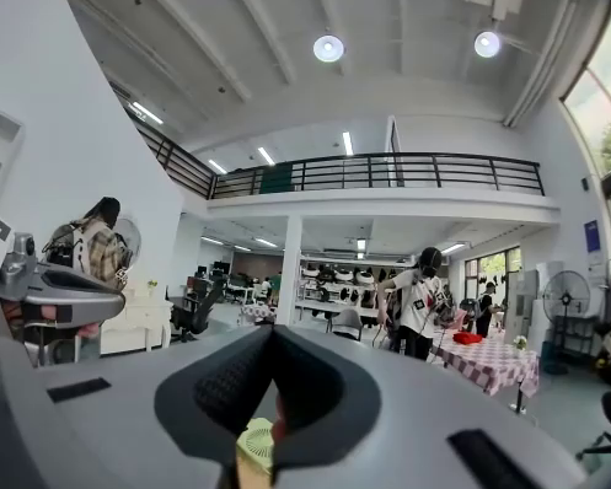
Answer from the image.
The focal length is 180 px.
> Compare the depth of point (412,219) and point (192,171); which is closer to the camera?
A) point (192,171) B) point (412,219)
B) point (412,219)
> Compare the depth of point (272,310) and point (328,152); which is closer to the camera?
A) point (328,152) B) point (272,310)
B) point (272,310)
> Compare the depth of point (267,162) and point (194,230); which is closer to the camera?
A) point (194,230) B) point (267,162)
A) point (194,230)
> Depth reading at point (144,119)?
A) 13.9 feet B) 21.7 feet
A) 13.9 feet
